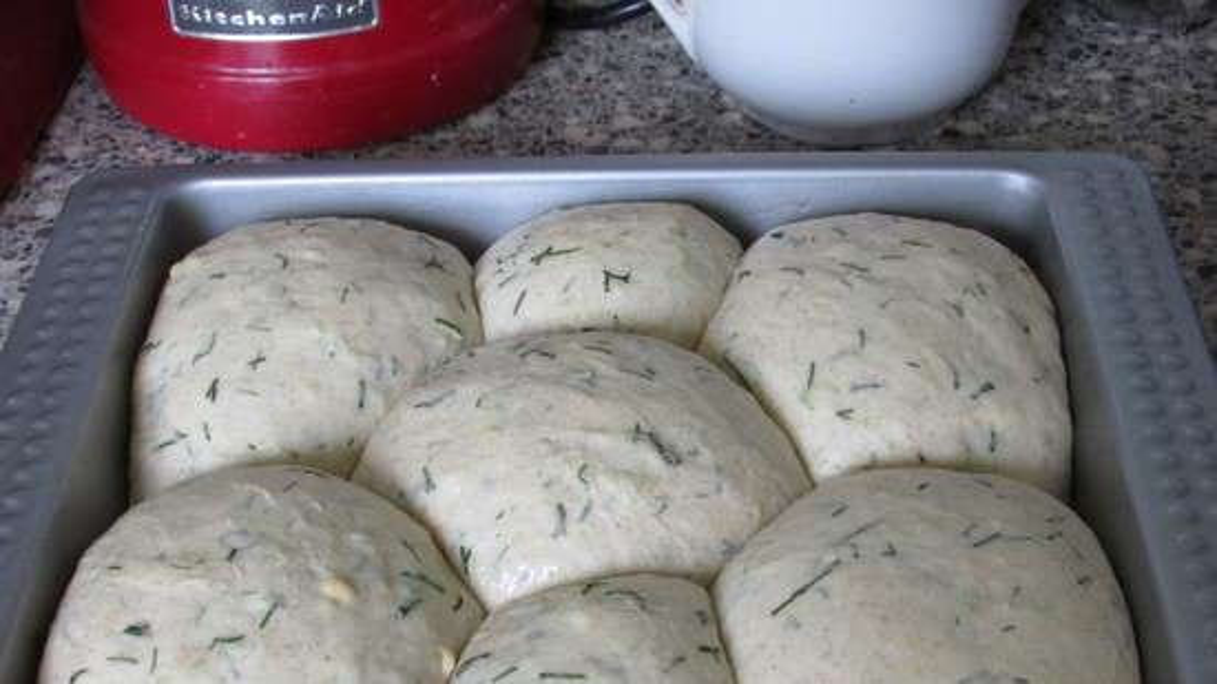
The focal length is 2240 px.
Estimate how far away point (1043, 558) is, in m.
0.507
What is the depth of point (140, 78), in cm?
67.5
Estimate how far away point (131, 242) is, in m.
0.594
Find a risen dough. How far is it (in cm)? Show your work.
Location: (580, 461)
Opposite edges: (363, 457), (802, 470)
Size in the image = sqrt((802 - 363)**2 + (470 - 457)**2) = 439 px
Real size ~ 10.4 cm
Depth = focal length * real size / size in the image = 2240 * 10.4 / 439 = 53.1 cm
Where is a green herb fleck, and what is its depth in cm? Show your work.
Location: (806, 587)
Opposite edges: (771, 616), (839, 561)
Size in the image = sqrt((839 - 771)**2 + (616 - 561)**2) = 87 px
Real size ~ 2.0 cm
Depth = focal length * real size / size in the image = 2240 * 2.0 / 87 = 51.5 cm
